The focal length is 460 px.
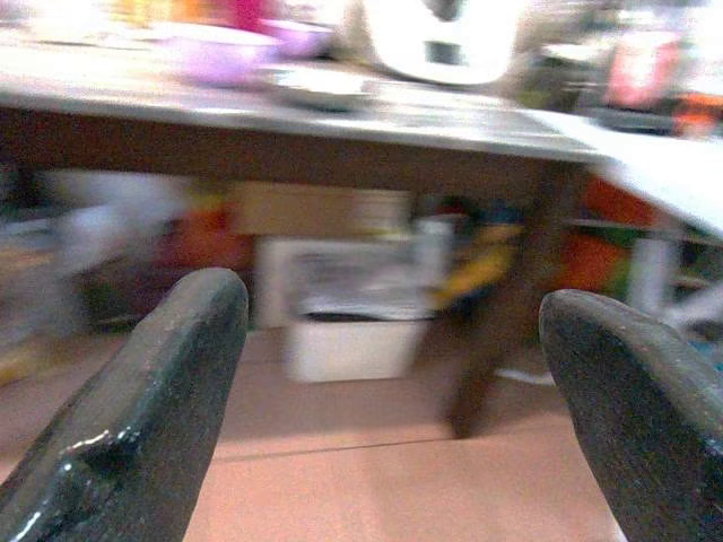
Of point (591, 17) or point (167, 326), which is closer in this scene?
point (167, 326)

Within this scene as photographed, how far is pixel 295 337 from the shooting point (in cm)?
103.9

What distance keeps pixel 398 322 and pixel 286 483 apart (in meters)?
0.42

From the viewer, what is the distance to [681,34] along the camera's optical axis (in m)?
0.94

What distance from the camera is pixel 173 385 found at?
0.212 feet

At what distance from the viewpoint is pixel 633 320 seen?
0.08 metres

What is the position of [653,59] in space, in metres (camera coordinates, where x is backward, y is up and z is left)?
(-0.940, 0.434, -0.589)

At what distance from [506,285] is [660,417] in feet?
2.75

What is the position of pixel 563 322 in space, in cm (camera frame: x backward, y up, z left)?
(-9.4, -1.1, -4.0)

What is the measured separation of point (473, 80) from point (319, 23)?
0.40m

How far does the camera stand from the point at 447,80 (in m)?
0.94

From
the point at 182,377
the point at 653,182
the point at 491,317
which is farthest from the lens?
the point at 491,317

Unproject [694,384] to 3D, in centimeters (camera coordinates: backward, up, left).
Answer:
(-6.5, -1.6, -4.6)

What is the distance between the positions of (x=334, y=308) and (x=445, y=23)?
0.65 meters

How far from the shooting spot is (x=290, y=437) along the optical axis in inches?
39.59

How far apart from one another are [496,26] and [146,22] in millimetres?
744

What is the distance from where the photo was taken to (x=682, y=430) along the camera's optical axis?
6.2 centimetres

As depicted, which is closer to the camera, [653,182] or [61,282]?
[653,182]

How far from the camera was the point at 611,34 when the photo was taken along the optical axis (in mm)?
997

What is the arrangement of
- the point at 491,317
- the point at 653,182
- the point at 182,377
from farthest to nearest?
the point at 491,317
the point at 653,182
the point at 182,377

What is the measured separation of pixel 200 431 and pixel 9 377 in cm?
121.5

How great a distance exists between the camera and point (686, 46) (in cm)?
95.5

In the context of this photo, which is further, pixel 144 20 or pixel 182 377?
pixel 144 20
